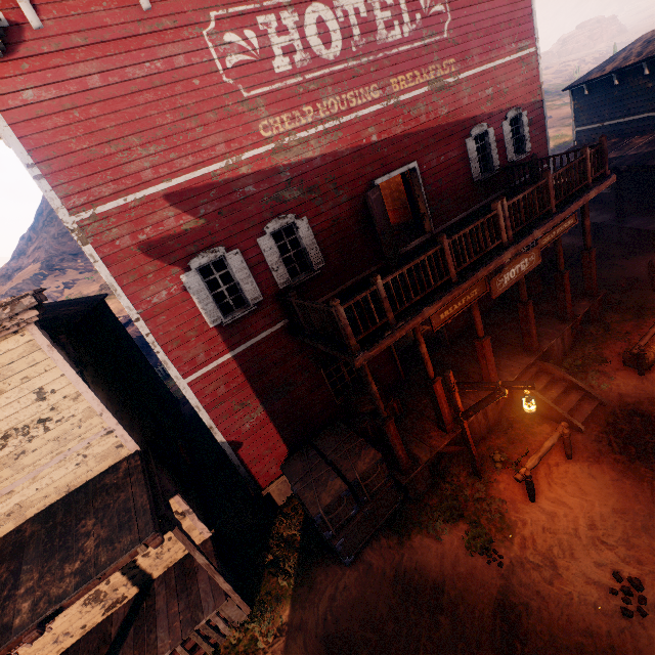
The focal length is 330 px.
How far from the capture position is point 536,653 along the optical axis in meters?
5.39

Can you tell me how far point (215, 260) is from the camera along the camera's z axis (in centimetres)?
773

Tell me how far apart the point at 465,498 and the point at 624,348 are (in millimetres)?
7135

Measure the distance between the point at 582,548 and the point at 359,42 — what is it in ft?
41.2

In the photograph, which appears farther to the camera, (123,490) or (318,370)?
(318,370)

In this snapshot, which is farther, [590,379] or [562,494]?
[590,379]

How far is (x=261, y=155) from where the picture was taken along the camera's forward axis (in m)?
7.81

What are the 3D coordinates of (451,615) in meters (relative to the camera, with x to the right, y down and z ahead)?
(2.36, 5.47, 6.21)

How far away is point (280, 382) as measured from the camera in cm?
909

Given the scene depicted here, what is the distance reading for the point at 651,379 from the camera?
889 cm

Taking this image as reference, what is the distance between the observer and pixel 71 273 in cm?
3772

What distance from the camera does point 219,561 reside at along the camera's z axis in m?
8.00

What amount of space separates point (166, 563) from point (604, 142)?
16.4 m

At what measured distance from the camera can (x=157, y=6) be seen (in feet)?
20.9

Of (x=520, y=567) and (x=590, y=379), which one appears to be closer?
(x=520, y=567)

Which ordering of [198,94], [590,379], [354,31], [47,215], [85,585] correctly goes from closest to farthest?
[85,585], [198,94], [354,31], [590,379], [47,215]

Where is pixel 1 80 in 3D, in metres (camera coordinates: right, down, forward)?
(-5.53, -4.19, 5.55)

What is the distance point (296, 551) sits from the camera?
27.9 feet

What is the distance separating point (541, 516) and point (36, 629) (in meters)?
9.34

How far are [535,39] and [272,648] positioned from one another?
64.5 ft

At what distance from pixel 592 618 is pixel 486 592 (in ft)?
5.29

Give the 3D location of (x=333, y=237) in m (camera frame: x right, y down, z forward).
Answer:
(0.16, -2.50, 9.12)

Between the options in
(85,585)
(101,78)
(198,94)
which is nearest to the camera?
(85,585)
